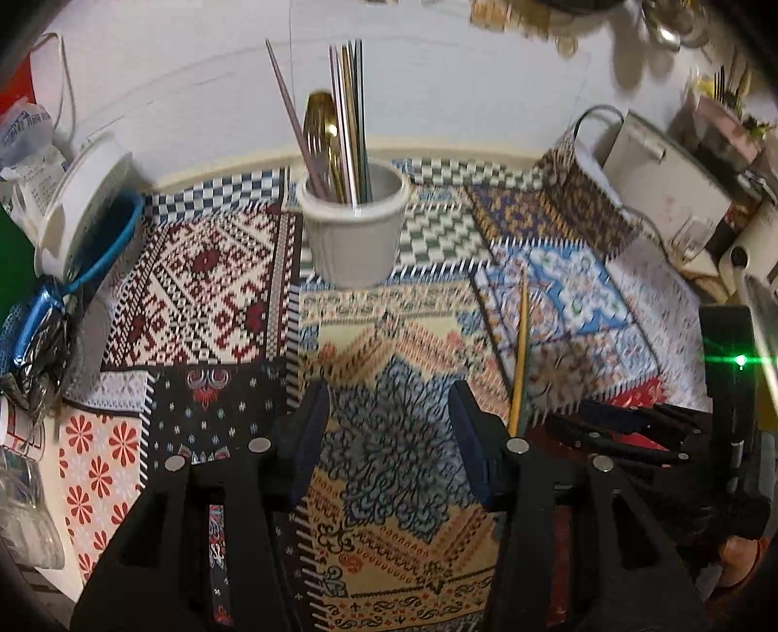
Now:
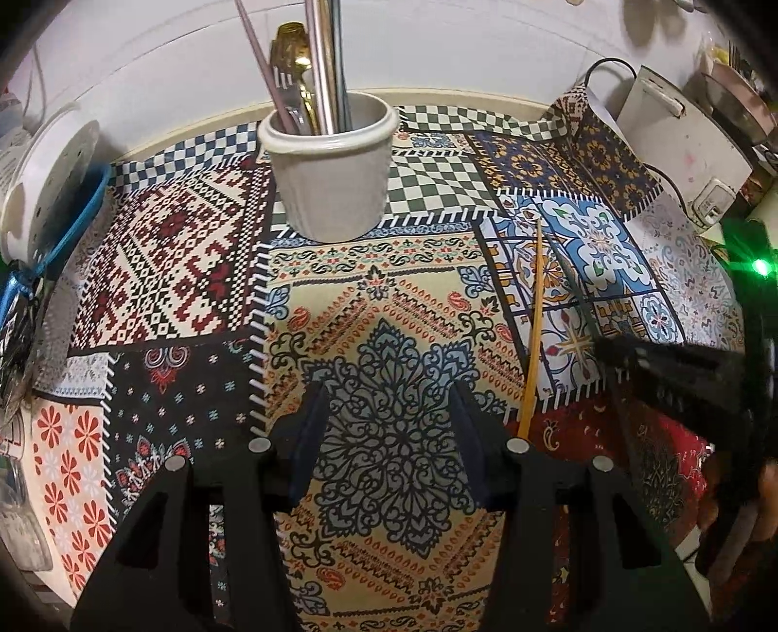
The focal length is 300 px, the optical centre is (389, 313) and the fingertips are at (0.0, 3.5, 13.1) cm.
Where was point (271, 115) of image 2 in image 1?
[305, 180]
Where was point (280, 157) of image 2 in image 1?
[316, 223]
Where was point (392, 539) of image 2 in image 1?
[402, 528]
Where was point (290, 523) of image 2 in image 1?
[318, 516]
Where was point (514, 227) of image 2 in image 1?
[503, 276]
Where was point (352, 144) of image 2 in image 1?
[373, 215]
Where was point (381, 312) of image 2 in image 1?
[393, 348]
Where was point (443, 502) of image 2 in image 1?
[443, 498]
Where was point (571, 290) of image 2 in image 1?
[551, 328]
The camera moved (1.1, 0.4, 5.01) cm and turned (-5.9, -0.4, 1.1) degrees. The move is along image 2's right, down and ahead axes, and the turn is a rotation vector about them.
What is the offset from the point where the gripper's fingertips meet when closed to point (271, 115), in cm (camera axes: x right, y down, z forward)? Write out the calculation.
Same point in image 1: (305, 180)
Lens distortion: too large to triangulate
Depth by eye ≈ 15.9 cm
Right of the camera ≈ -8.0 cm
Down from the camera ≈ -13.4 cm
From the fingertips = (right, down, depth) − fingertips = (-8.0, -13.4, 15.9) − (0.0, 3.5, 13.1) = (-8.0, -16.9, 2.8) cm
Between the fingers? no
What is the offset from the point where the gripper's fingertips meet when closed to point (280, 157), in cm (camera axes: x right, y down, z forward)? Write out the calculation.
Same point in image 1: (316, 223)
Lens distortion: too large to triangulate
Depth by eye ≈ 15.2 cm
Right of the camera ≈ -6.4 cm
Down from the camera ≈ -9.2 cm
From the fingertips = (right, down, depth) − fingertips = (-6.4, -9.2, 15.2) − (0.0, 3.5, 13.1) = (-6.4, -12.7, 2.1) cm
Between the fingers? no
